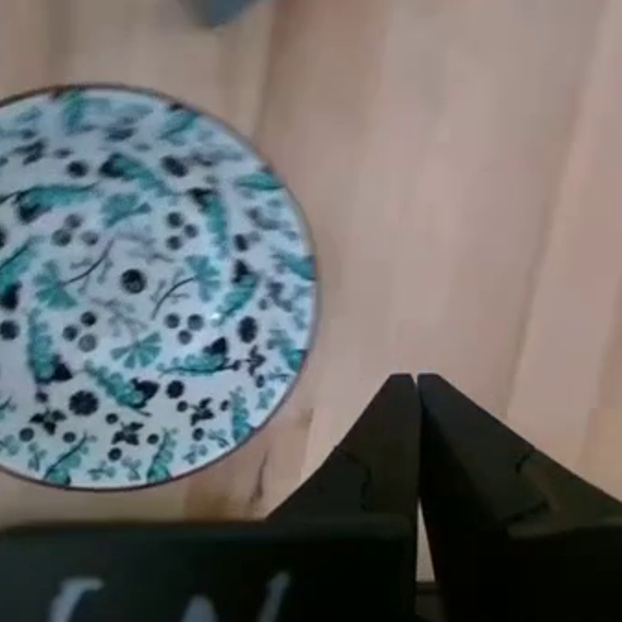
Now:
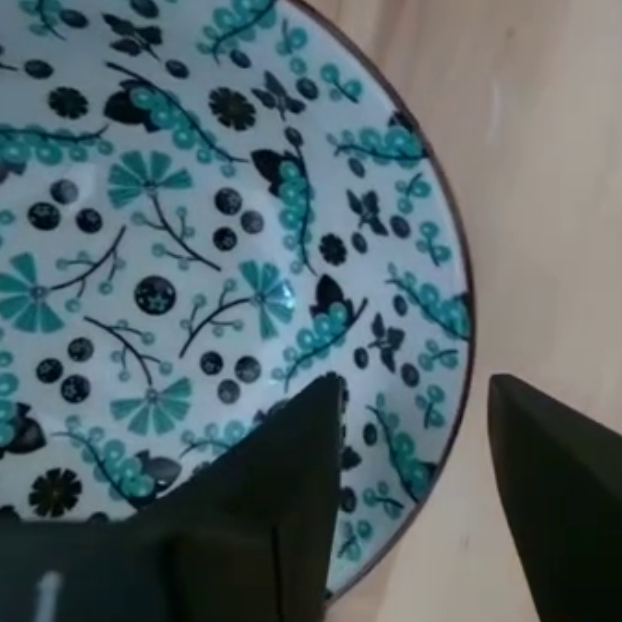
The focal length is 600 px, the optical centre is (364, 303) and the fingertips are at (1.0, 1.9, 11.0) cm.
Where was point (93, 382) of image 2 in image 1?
[98, 338]
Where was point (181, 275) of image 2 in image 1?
[148, 267]
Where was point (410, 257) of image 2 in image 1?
[280, 240]
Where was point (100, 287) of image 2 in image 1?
[98, 278]
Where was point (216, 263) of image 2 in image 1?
[170, 258]
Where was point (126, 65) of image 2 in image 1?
[111, 148]
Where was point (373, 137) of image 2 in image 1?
[252, 178]
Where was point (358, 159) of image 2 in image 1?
[247, 190]
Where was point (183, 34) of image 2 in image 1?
[147, 131]
